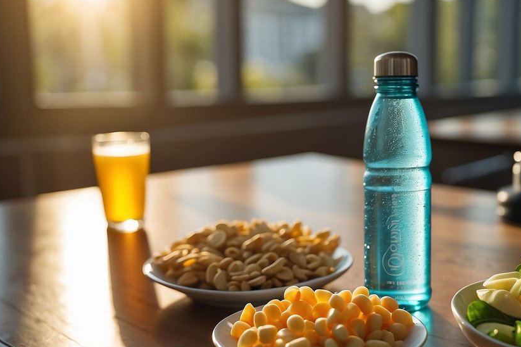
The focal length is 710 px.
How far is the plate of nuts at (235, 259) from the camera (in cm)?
88.6
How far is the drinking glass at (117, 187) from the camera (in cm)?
132.2
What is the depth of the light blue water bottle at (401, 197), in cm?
78.0
